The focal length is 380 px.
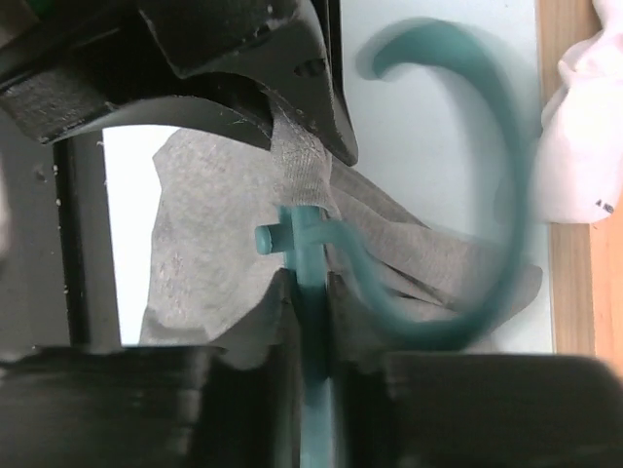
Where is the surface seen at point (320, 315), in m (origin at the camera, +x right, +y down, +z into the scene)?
(0.002, 0.025, 0.117)

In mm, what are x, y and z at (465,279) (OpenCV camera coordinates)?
(130, 39, 320)

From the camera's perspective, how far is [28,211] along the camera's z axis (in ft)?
1.072

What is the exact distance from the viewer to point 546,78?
35.6 cm

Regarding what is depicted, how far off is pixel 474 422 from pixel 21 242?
397mm

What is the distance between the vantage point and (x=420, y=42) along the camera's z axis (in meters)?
0.356

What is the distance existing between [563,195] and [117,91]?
0.341 m

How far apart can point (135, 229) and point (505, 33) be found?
0.393m

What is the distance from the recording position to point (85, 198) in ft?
1.103

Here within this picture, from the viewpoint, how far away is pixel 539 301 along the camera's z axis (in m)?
0.366

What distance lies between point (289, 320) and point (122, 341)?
297 mm

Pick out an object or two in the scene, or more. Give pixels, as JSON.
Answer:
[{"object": "teal hanger", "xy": [310, 245]}]

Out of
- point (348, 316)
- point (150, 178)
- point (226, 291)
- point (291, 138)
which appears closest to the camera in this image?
point (348, 316)

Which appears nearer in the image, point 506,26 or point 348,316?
point 348,316

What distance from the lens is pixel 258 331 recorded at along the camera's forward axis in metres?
0.091

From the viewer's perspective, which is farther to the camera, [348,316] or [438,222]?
[438,222]

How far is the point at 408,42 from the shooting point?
35.5 centimetres

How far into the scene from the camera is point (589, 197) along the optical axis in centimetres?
30.7
